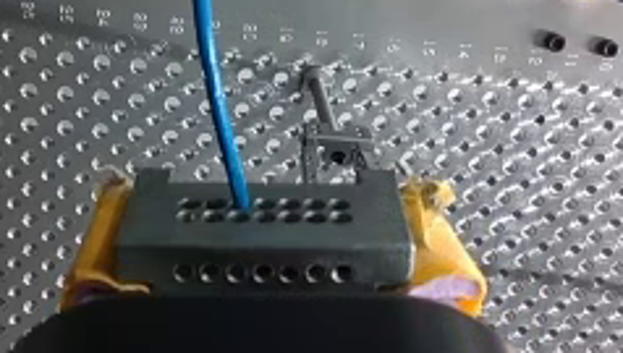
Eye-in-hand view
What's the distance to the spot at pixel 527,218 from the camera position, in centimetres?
approx. 50.6cm
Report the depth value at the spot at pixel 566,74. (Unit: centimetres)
approx. 47.2cm
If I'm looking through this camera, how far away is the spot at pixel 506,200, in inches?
approx. 19.8in
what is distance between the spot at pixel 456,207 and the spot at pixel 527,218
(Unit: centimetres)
approx. 4.5cm
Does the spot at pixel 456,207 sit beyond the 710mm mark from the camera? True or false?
false
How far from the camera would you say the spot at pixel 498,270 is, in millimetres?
approx. 521mm
